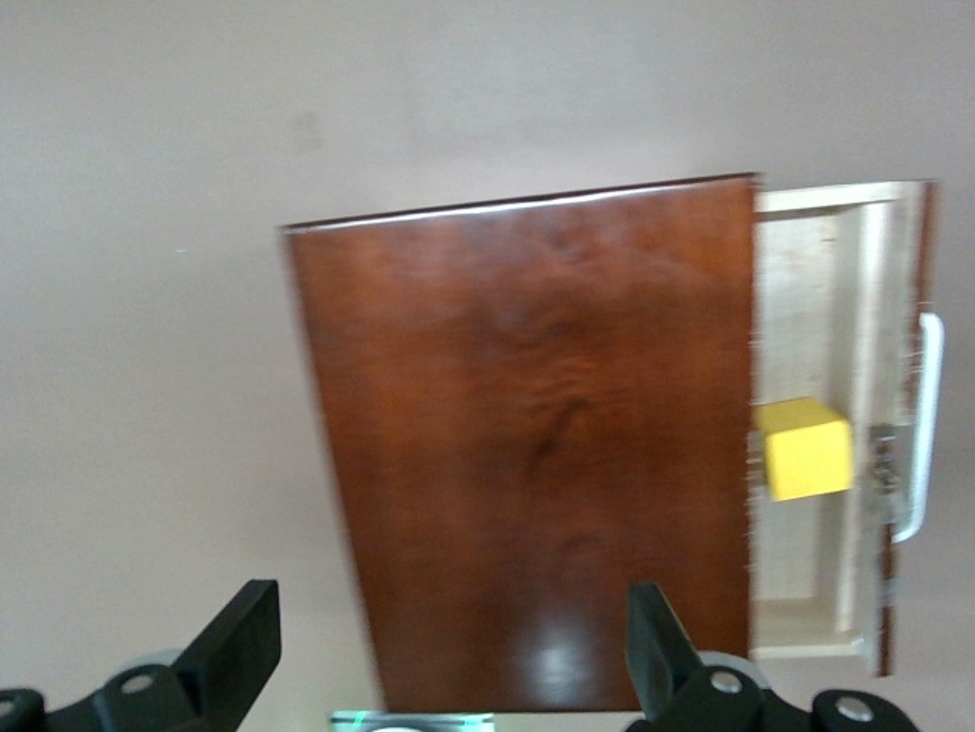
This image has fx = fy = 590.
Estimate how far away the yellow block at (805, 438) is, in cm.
40.1
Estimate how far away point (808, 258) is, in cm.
38.9
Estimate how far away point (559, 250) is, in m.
0.316
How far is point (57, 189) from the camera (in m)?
0.549
